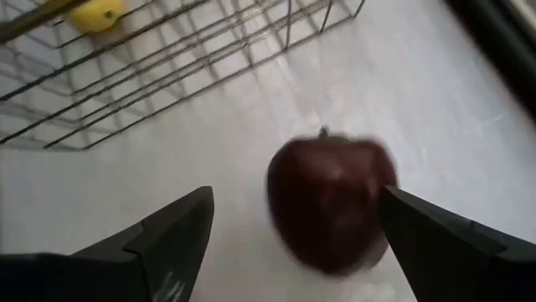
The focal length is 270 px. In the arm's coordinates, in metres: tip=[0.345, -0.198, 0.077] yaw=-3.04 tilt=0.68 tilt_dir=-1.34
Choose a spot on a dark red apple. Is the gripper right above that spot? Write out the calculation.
Dark red apple: at (330, 201)
Where the gripper would land: (299, 207)
Error right in the image ≈ 0.014 m
Error up in the image ≈ 0.003 m
Image right, in the arm's axes = (cos(yaw), sin(yaw)) = (cos(-3.04), sin(-3.04)) = (-0.995, -0.101)
Image up, in the arm's axes = (-sin(yaw), cos(yaw)) = (0.101, -0.995)
Move = error right * image right + error up * image up = 0.014 * (-0.995, -0.101) + 0.003 * (0.101, -0.995) = (-0.014, -0.004) m
Goal = tip + move = (0.345, -0.198) + (-0.014, -0.004) = (0.331, -0.202) m
Length of the move = sqrt((-0.014)^2 + (-0.004)^2) = 0.015 m
Lined up (within 0.02 m)? 0.015 < 0.02, so yes
